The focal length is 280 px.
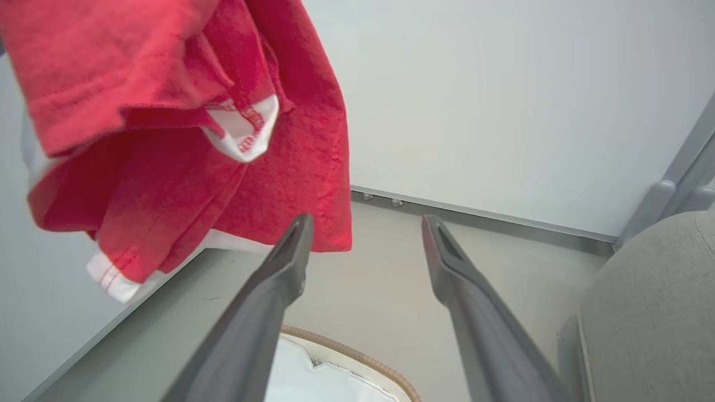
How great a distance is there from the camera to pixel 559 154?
1.821ft

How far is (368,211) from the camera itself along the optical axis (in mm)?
861

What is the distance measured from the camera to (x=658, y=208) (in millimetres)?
519

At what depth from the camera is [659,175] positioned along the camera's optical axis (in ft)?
1.640

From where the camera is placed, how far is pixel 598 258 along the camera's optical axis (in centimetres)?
64.8

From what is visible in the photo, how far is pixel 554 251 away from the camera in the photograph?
0.676m

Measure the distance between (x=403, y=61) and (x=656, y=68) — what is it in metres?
0.431

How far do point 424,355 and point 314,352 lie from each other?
22.4cm

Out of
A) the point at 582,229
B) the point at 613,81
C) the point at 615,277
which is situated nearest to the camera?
the point at 615,277

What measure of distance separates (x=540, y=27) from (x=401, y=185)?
0.441m

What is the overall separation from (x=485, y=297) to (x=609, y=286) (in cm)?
44.0

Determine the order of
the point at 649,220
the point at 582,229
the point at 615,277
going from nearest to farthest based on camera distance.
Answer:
the point at 615,277, the point at 649,220, the point at 582,229

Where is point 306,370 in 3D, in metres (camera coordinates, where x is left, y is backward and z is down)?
(0.077, -0.418, 0.261)

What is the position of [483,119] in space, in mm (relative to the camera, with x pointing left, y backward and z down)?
(-269, -580, -173)

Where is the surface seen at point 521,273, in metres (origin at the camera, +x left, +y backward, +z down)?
(-0.384, -0.635, 0.170)

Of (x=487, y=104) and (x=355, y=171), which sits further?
(x=355, y=171)

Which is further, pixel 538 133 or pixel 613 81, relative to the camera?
pixel 538 133

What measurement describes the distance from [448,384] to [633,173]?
53.6 centimetres

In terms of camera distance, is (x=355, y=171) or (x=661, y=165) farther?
(x=355, y=171)

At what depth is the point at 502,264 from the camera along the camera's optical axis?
661 millimetres

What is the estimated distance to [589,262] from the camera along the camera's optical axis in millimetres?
639

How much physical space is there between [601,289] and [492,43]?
445 mm

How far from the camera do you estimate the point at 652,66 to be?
422 millimetres
